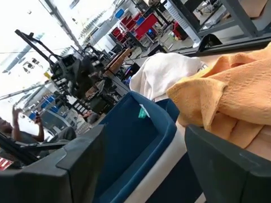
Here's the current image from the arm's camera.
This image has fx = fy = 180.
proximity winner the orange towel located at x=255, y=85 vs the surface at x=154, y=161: the surface at x=154, y=161
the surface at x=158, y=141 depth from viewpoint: 42.1 centimeters
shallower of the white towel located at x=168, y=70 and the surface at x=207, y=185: the surface at x=207, y=185
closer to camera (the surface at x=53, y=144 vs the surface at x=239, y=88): the surface at x=239, y=88
